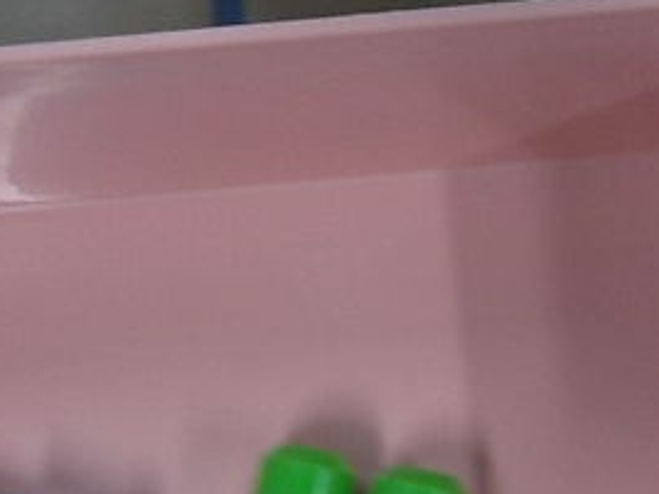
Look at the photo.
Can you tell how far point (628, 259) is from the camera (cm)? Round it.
34 cm

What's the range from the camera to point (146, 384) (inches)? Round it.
13 in

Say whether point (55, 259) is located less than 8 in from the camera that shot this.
no

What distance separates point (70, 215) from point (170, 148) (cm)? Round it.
6 cm

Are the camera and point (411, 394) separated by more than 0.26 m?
yes

